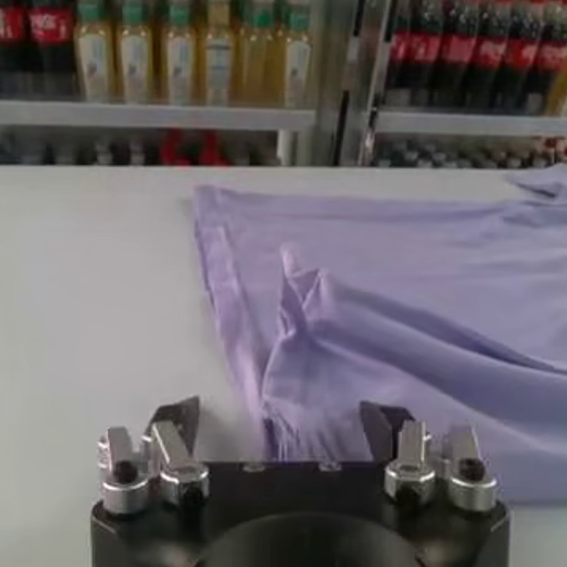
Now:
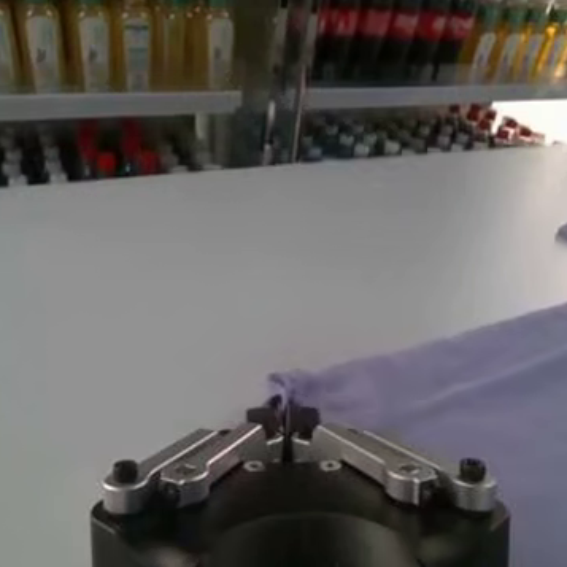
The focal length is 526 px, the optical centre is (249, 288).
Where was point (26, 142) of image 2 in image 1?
[118, 149]
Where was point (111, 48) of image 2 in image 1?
[195, 65]
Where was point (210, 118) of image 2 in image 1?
[293, 137]
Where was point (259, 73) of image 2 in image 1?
[332, 95]
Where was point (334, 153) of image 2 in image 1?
hidden
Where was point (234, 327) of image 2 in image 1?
[197, 287]
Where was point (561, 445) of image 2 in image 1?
[464, 419]
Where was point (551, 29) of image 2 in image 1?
out of view
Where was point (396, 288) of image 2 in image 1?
[367, 275]
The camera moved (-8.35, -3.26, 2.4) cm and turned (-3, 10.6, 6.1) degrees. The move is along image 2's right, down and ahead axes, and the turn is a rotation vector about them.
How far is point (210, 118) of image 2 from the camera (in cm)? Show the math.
Match in image 1: (293, 137)
Lens distortion: small
With the camera's turn undone = (293, 137) rotated by (3, -10.6, -6.1) degrees = (177, 107)
Shift in x = 177 - 210 = -33 px
Pixels from centre = 177 - 249 = -72 px
Depth = (focal length · move right - pixels from centre · move ahead) / shift = (526 · (-8.35) - (-72) · 2.4) / (-33) = (-4392.1 - (-172.8)) / (-33) = -4219.3 / (-33) = 127.9 cm
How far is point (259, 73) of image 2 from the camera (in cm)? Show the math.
Match in image 1: (332, 95)
Lens distortion: small
With the camera's turn undone = (332, 95) rotated by (3, -10.6, -6.1) degrees = (212, 62)
Shift in x = 212 - 259 = -47 px
Pixels from centre = 212 - 249 = -37 px
Depth = (focal length · move right - pixels from centre · move ahead) / shift = (526 · (-8.35) - (-37) · 2.4) / (-47) = (-4392.1 - (-88.8)) / (-47) = -4303.3 / (-47) = 91.6 cm
